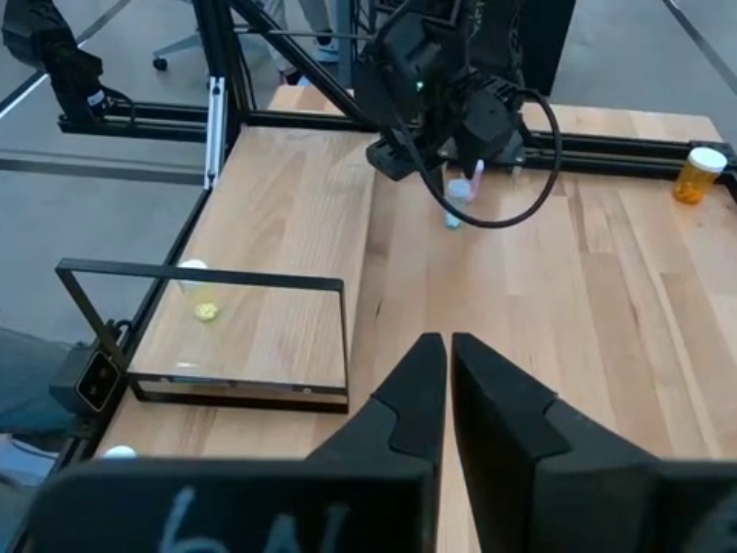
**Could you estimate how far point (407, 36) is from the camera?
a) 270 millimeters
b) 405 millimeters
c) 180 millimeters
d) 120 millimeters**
b)

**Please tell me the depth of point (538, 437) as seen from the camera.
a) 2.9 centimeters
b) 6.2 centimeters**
b)

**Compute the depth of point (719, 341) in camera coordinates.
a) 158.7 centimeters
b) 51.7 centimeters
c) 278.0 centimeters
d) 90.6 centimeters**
b)

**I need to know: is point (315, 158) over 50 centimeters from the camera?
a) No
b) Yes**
b)

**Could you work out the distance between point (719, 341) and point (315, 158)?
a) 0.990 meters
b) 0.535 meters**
b)

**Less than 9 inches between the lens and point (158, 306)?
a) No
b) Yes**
a)

